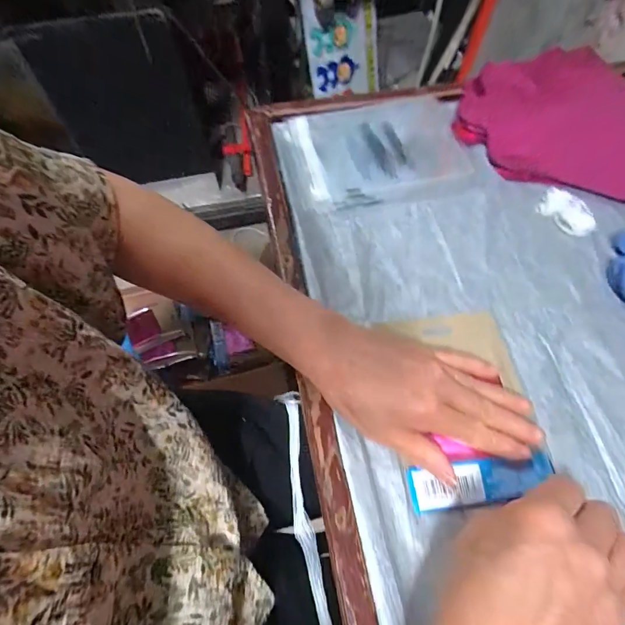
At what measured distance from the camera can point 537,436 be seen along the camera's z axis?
29.6 centimetres

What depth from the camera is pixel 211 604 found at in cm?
29.9

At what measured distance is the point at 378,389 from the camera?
0.276m

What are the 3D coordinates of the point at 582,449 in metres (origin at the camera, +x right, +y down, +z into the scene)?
(0.216, 0.110, 0.306)

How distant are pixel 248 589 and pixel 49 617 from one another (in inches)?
7.95

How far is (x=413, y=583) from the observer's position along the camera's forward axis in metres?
0.258

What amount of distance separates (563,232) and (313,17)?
2.625ft

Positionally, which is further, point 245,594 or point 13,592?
point 245,594

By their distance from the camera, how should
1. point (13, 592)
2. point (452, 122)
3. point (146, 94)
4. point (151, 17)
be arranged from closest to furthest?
point (13, 592)
point (452, 122)
point (151, 17)
point (146, 94)

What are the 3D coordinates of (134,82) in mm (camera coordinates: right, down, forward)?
(-445, -577, 961)

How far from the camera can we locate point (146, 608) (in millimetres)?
282

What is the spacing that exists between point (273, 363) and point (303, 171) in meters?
0.550

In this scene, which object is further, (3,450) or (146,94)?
(146,94)

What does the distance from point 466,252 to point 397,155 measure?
139 millimetres

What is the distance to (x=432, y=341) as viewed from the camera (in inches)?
13.43

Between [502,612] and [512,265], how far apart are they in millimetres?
292

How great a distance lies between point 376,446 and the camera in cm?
30.1

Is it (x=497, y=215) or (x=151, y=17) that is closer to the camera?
(x=497, y=215)

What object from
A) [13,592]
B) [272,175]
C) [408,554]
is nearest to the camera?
[13,592]

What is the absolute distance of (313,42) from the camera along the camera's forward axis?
942 millimetres

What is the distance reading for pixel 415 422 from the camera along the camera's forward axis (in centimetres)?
27.5

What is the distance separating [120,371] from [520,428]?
12.06 inches

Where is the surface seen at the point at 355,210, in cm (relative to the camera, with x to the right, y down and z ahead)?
(4.6, -10.9, 40.9)
